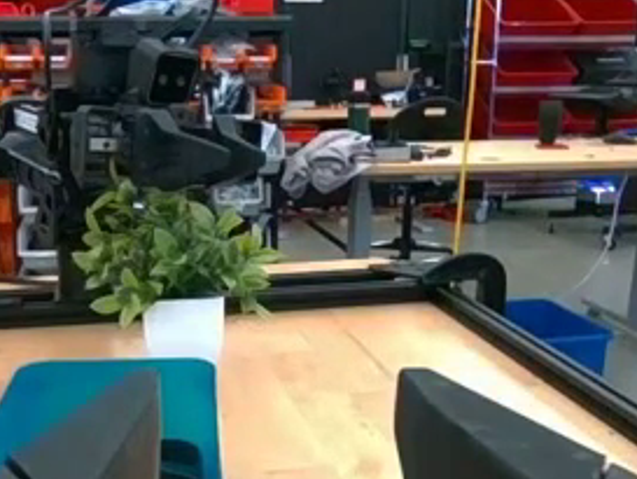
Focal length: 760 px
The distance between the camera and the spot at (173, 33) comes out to 0.62 m.
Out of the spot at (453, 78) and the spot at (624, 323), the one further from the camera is the spot at (453, 78).
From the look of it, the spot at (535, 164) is 2.62 m from the camera.
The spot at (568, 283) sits 3.68 m from the camera.
